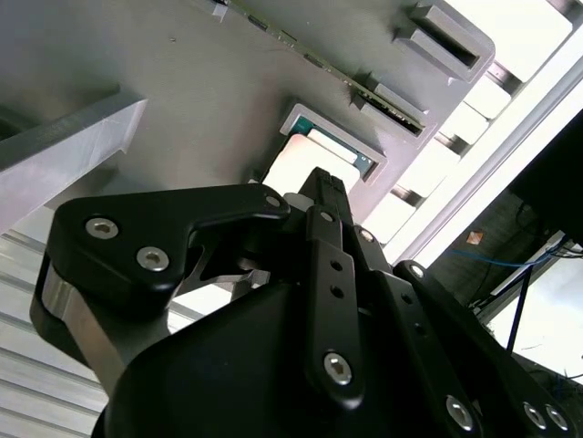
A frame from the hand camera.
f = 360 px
Question: How far off is the spot at [320, 87] from whoever took this picture? (Unit: centimeters) Round it.
Answer: 18cm

Question: Please tell me the depth of the spot at [495, 168] as seen from the camera. (Unit: centimeters) Round it.
Answer: 21cm

Question: Taking 15cm as the threshold, is the spot at [105, 295] beyond it from the camera?
Answer: no

Question: Distance from camera to the spot at [441, 55]: does it exceed 10cm?
Answer: yes

